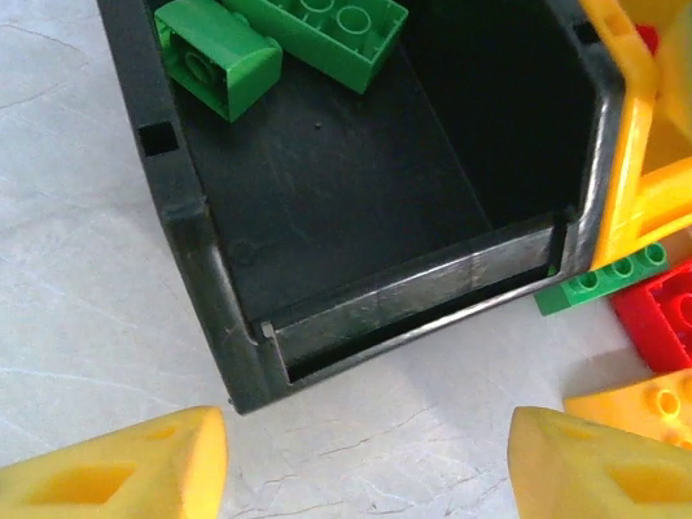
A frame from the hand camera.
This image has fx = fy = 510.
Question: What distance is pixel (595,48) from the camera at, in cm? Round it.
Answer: The depth of pixel (595,48) is 13 cm.

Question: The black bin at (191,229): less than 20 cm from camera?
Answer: yes

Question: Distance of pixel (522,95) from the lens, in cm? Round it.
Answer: Pixel (522,95) sits 15 cm from the camera.

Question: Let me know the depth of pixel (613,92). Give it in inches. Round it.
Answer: Pixel (613,92) is at a depth of 5 in.

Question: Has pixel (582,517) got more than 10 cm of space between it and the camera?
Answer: no

